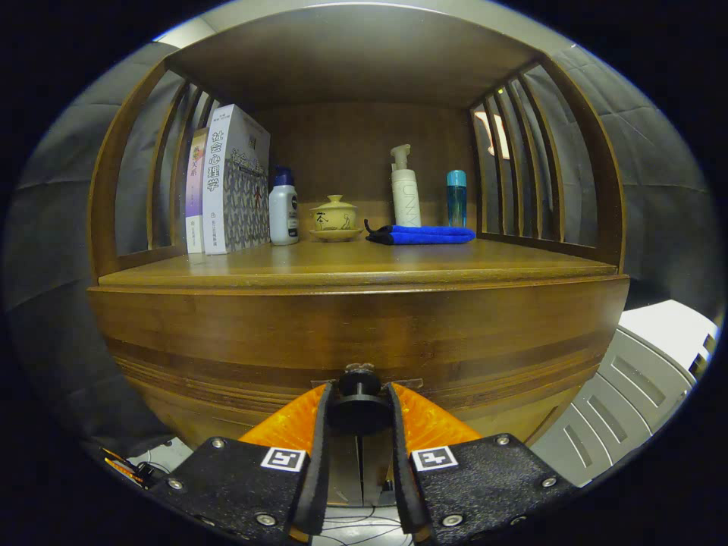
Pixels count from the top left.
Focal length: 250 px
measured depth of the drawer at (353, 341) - 5.9 inches.
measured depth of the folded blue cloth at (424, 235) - 12.5 inches.
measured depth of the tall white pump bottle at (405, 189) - 15.1 inches.
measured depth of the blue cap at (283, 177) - 13.0 inches.
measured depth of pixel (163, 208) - 9.4 inches.
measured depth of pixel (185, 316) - 5.6 inches.
